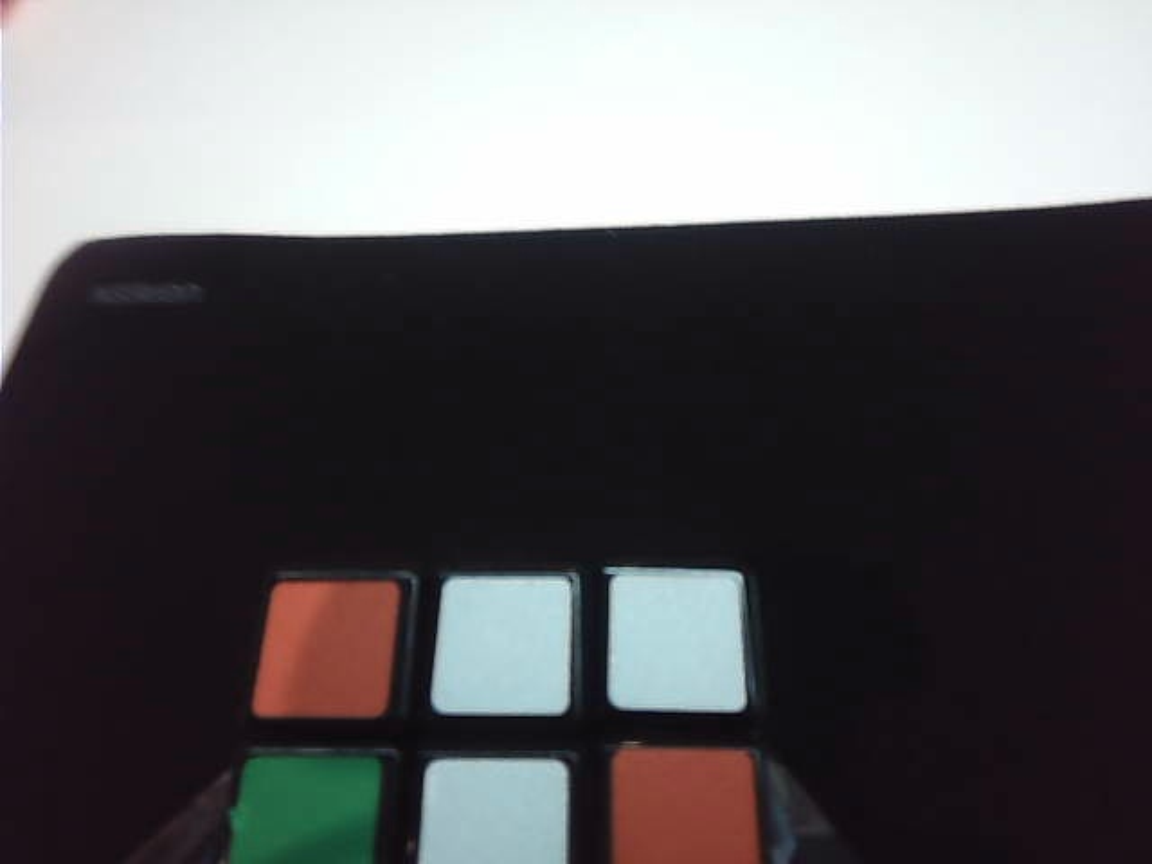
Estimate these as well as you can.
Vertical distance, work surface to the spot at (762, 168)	0.000m.
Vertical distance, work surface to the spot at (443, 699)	0.090m.
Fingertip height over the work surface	0.084m.
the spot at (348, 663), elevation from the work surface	0.093m.
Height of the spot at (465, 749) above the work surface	0.090m.
